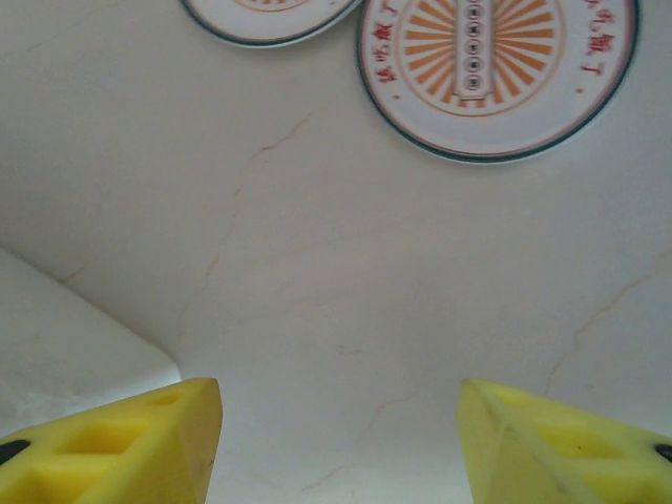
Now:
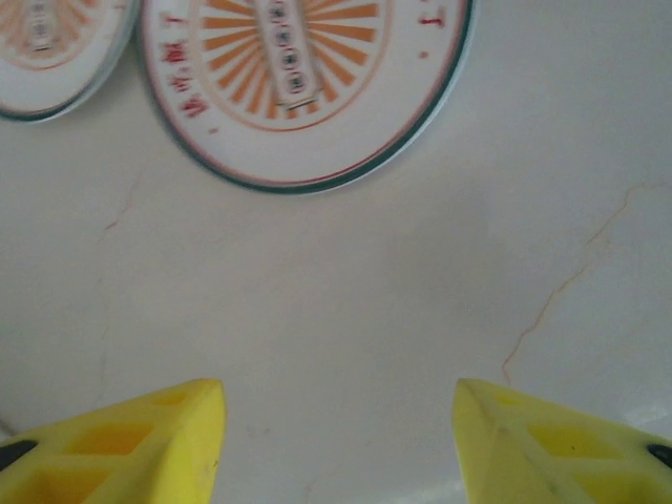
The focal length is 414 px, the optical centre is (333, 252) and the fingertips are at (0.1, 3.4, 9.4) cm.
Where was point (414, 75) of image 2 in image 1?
[567, 103]
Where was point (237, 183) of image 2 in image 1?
[406, 136]
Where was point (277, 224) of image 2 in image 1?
[423, 180]
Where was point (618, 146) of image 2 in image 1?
out of view
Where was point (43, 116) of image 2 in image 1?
[249, 43]
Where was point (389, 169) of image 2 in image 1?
[526, 164]
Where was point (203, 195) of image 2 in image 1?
[366, 143]
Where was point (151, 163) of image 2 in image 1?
[329, 107]
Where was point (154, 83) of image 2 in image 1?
[362, 48]
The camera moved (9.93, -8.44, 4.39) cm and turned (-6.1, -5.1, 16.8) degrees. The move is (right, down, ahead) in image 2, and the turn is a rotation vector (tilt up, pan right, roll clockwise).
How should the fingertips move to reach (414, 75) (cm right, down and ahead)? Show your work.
Match in image 1: (567, 103)
Lens distortion: small
Corrected for the turn = (567, 103) rotated by (6.1, 5.1, -16.8) degrees = (566, -34)
Disparity in x = 566 - 414 = 152 px
Pixels from centre = 566 - 333 = 233 px
Depth = (focal length · move right - pixels from centre · move ahead) / disparity = (414 · 9.93 - 233 · 4.39) / 152 = (4111.02 - 1022.87) / 152 = 3088.15 / 152 = 20.3 cm
Right of the camera = (x - centre x) · depth / focal length = (414 - 333) · 20.3 / 414 = 4.0 cm
Down from the camera = (y - centre y) · depth / focal length = (75 - 252) · 20.3 / 414 = -8.7 cm
Offset = (right, down, depth) - fingertips = (4.0, -8.7, 20.3) - (0.1, 3.4, 9.4) = (3.9, -12.1, 10.9) cm
Between the fingers? no
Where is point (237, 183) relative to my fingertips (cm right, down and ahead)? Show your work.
Match in image 1: (406, 136)
Lens distortion: small
Corrected for the turn = (406, 136) rotated by (6.1, 5.1, -16.8) degrees = (402, 62)
Disparity in x = 402 - 237 = 165 px
Pixels from centre = 402 - 333 = 69 px
Depth = (focal length · move right - pixels from centre · move ahead) / disparity = (414 · 9.93 - 69 · 4.39) / 165 = (4111.02 - 302.91) / 165 = 3808.11 / 165 = 23.1 cm
Right of the camera = (x - centre x) · depth / focal length = (237 - 333) · 23.1 / 414 = -5.4 cm
Down from the camera = (y - centre y) · depth / focal length = (183 - 252) · 23.1 / 414 = -3.9 cm
Offset = (right, down, depth) - fingertips = (-5.4, -3.9, 23.1) - (0.1, 3.4, 9.4) = (-5.5, -7.3, 13.7) cm
Between the fingers? no
